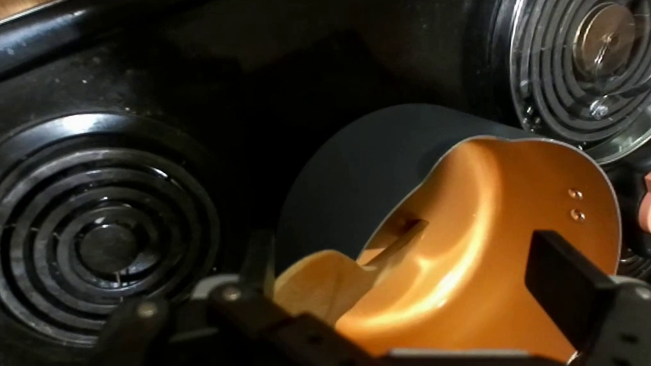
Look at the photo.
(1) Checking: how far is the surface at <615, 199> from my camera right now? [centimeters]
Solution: 32.0 centimeters
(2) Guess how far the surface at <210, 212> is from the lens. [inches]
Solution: 13.2 inches
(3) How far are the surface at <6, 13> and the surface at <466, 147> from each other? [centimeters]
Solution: 36.3 centimeters
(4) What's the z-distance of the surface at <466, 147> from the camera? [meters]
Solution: 0.421 meters
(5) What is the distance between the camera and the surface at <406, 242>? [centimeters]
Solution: 43.1 centimeters
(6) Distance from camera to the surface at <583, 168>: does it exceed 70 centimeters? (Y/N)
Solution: N
